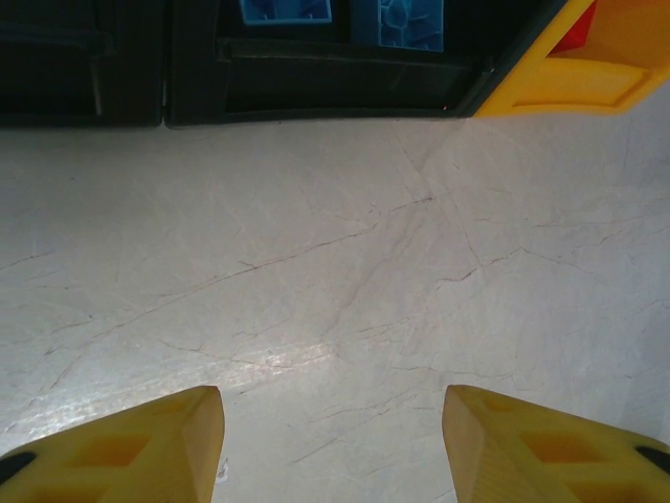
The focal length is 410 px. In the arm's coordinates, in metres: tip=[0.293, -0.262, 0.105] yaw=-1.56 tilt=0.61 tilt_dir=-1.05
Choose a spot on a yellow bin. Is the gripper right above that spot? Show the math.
Yellow bin: pixel (605, 75)
Where the gripper would land: (219, 311)
Gap right in the picture ≈ 0.168 m
Gap up in the picture ≈ 0.098 m
Picture right, in the arm's axes = (cos(yaw), sin(yaw)) = (cos(-1.56), sin(-1.56)) = (0.011, -1.000)
Picture up, in the arm's axes = (-sin(yaw), cos(yaw)) = (1.000, 0.011)
Move = gap right × picture right + gap up × picture up = 0.168 × (0.011, -1.000) + 0.098 × (1.000, 0.011) = (0.100, -0.167) m
Target = tip + move = (0.293, -0.262) + (0.100, -0.167) = (0.393, -0.429) m
Length of the move = √(0.100² + (-0.167)²) = 0.195 m
Lined up (within 0.02 m)? 0.195 ≥ 0.02, so no
